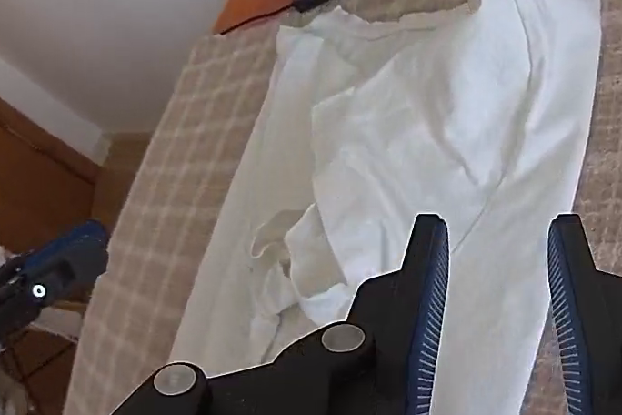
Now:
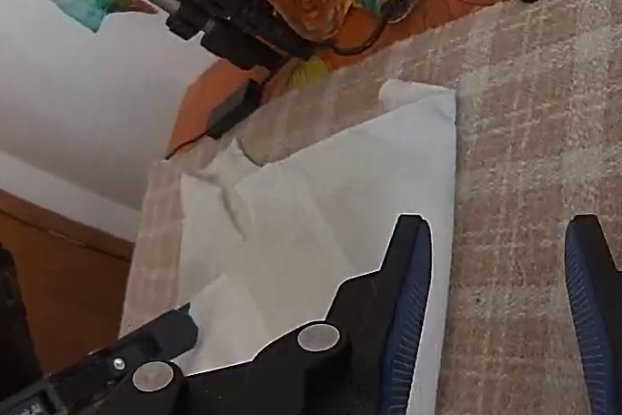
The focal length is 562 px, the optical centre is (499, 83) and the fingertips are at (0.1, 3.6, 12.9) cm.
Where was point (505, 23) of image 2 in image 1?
out of view
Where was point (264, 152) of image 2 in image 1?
[380, 12]
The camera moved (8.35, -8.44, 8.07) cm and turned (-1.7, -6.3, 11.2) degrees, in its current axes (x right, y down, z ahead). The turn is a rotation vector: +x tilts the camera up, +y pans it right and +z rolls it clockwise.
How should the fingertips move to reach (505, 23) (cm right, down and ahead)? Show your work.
Same point in image 1: out of view, so can't triangulate
Estimated depth ≈ 20.0 cm
Right of the camera = (x − centre x) × depth / focal length = (505 − 499) × 20.0 / 562 = 0.2 cm
Down from the camera = (y − centre y) × depth / focal length = (23 − 83) × 20.0 / 562 = -2.1 cm
Offset = (right, down, depth) − fingertips = (0.2, -2.1, 20.0) − (0.1, 3.6, 12.9) = (0.1, -5.7, 7.1) cm
Is that point where the fingertips would close? no
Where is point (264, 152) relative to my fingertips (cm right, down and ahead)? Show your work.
Same point in image 1: (380, 12)
Lens distortion: too large to triangulate
Estimated depth ≈ 29.8 cm
Right of the camera ≈ -13.4 cm
Down from the camera ≈ 3.9 cm
Offset = (right, down, depth) − fingertips = (-13.4, 3.9, 29.8) − (0.1, 3.6, 12.9) = (-13.5, 0.3, 16.9) cm
Is that point where the fingertips would close? no
